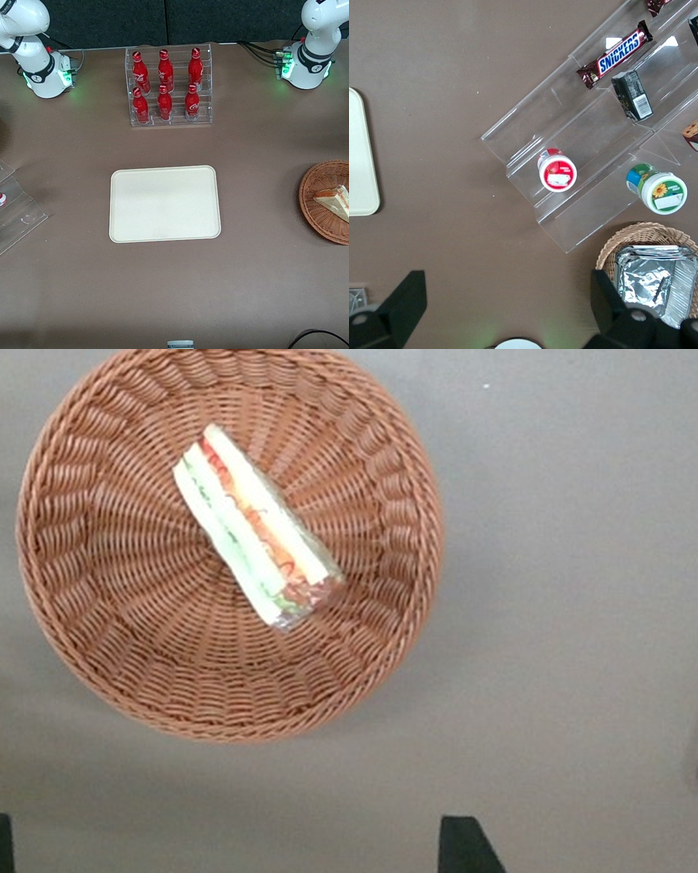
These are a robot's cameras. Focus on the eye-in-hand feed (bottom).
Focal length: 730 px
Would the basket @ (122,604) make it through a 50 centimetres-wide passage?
Yes.
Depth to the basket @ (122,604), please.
55.3 centimetres.
